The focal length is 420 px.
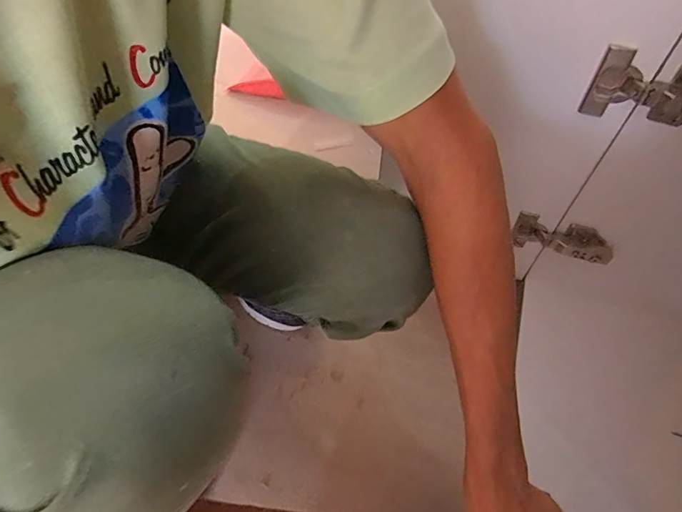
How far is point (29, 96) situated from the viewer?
185 millimetres

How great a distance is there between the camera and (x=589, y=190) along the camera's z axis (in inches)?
19.92

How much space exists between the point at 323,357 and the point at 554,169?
1.275 feet

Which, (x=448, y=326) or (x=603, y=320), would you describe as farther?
(x=603, y=320)

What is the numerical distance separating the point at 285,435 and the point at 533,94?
48.2 centimetres

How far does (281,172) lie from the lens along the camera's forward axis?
33.3cm

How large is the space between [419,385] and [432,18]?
18.52 inches

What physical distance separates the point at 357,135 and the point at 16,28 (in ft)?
2.59

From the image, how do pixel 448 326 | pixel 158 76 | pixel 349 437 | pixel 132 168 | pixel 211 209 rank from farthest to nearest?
1. pixel 349 437
2. pixel 211 209
3. pixel 448 326
4. pixel 132 168
5. pixel 158 76

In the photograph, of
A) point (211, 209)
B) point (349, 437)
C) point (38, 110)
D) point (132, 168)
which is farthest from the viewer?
point (349, 437)

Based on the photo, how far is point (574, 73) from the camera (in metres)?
0.36

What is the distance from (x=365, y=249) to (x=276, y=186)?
9.4 cm

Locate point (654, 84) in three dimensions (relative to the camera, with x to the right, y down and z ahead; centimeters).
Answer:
(27.4, -14.9, 34.1)

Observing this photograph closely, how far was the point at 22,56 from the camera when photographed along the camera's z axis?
17.6 cm

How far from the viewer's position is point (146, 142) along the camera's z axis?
0.25 m

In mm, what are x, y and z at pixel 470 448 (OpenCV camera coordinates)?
(97, 143, 303)

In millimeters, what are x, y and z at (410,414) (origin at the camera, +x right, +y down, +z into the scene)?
(96, 215, 559)

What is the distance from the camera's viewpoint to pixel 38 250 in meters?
0.20

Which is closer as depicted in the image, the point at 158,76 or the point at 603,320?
the point at 158,76

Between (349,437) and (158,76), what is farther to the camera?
(349,437)

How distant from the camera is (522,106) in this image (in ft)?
1.33

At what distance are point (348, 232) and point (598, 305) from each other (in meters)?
0.50

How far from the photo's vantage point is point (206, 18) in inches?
9.42
